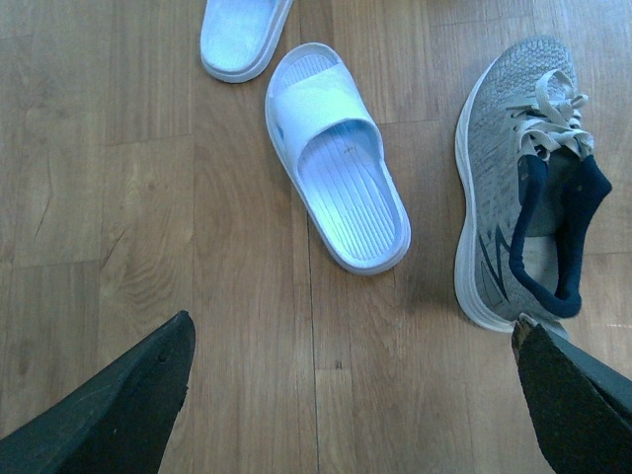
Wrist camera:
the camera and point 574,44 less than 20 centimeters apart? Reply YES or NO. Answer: NO.
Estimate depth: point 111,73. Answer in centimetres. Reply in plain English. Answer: Its depth is about 44.4 centimeters.
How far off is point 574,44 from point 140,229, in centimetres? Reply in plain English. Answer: roughly 47.6 centimeters
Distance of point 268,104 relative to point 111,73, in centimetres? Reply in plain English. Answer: Roughly 19.9 centimeters.
